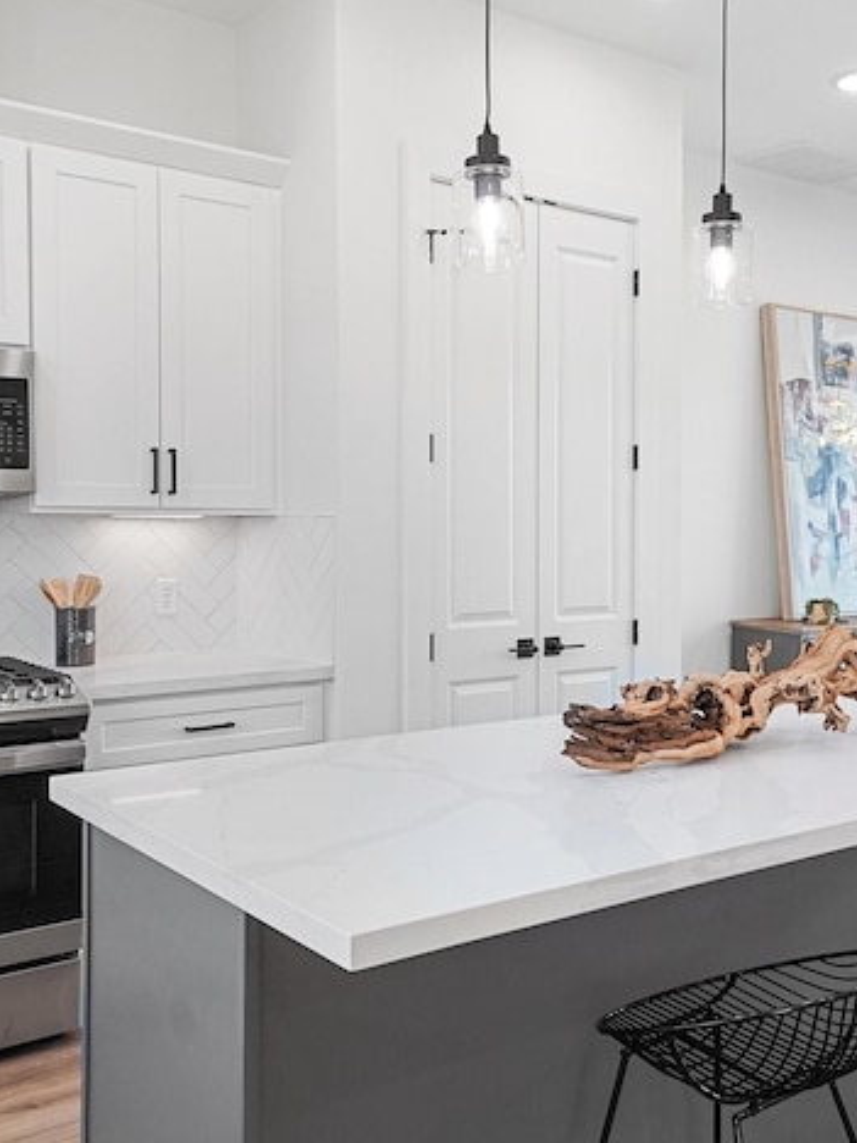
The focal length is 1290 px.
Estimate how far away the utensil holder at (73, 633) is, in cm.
378.9
